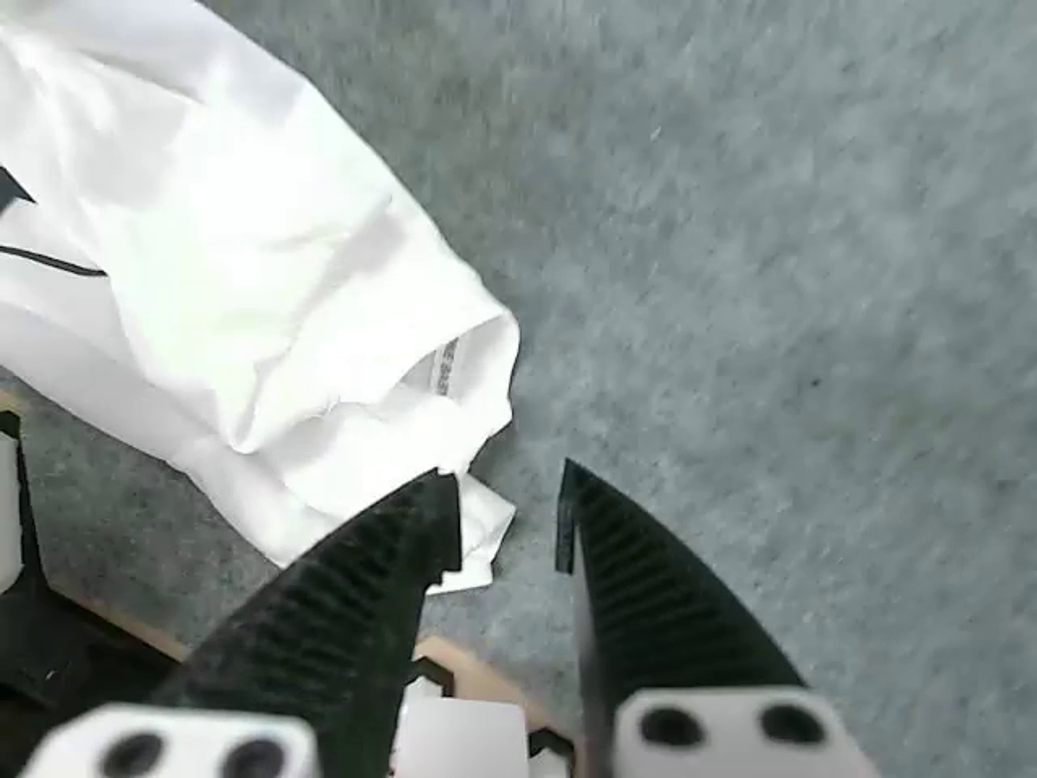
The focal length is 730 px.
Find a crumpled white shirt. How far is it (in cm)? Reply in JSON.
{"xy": [242, 276], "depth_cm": 25.2}
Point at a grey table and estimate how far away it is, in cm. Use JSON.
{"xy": [776, 242], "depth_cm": 24.5}
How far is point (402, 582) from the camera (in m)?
0.10
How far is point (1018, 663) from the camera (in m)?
0.27
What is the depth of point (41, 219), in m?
0.25
